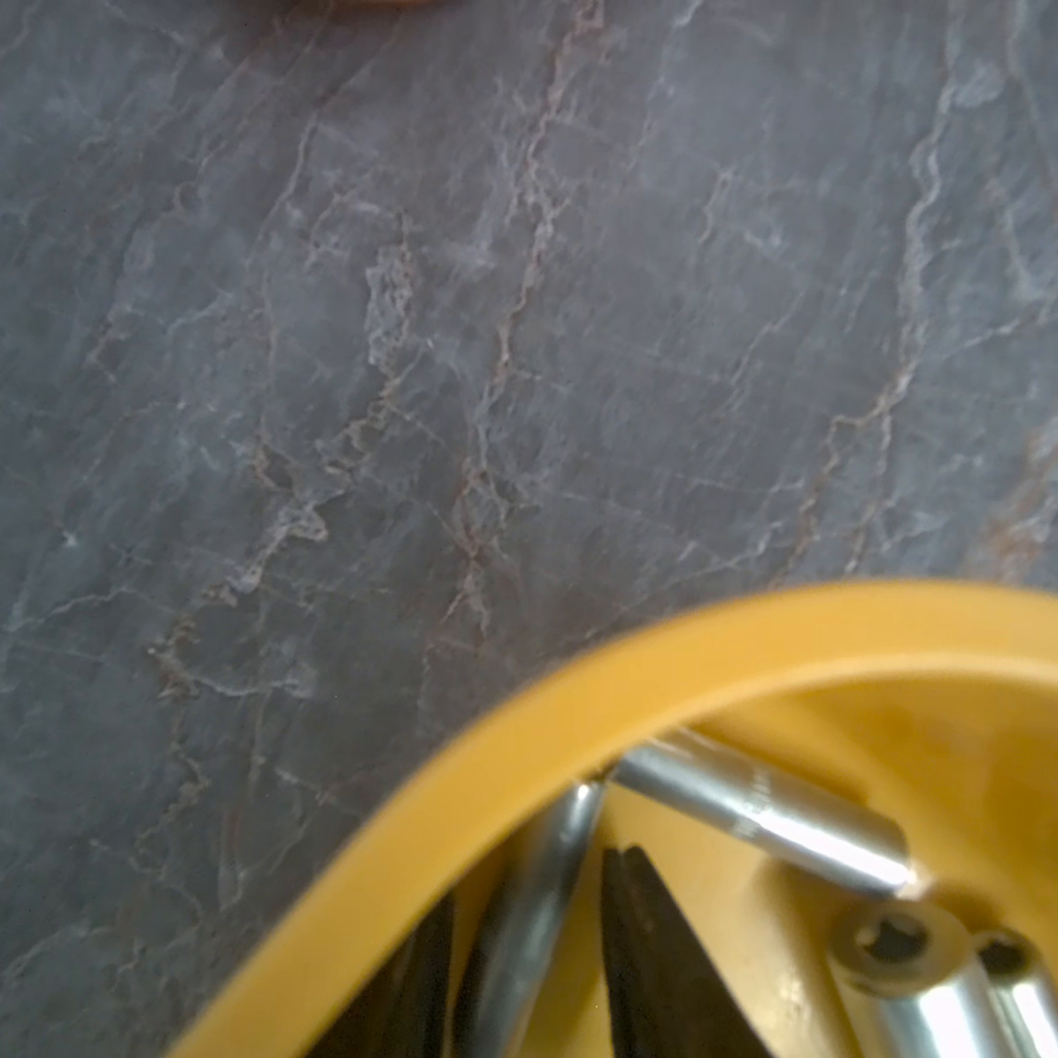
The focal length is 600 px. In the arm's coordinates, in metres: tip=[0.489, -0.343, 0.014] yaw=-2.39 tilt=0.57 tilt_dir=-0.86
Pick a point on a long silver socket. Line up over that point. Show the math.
Long silver socket: at (539, 874)
Spot straight below the gripper: (525, 873)
Offset right in the image ≈ 0.002 m
Offset up in the image ≈ 0.001 m
Image right, in the arm's axes = (cos(yaw), sin(yaw)) = (cos(-2.39), sin(-2.39)) = (-0.731, -0.683)
Image up, in the arm's axes = (-sin(yaw), cos(yaw)) = (0.683, -0.731)
Move = offset right × image right + offset up × image up = 0.002 × (-0.731, -0.683) + 0.001 × (0.683, -0.731) = (-0.001, -0.002) m
New position = tip + move = (0.489, -0.343) + (-0.001, -0.002) = (0.488, -0.345) m
Distance to move = √((-0.001)² + (-0.002)²) = 0.002 m
Lined up before the move (within 0.02 m)? 0.002 < 0.02, so yes
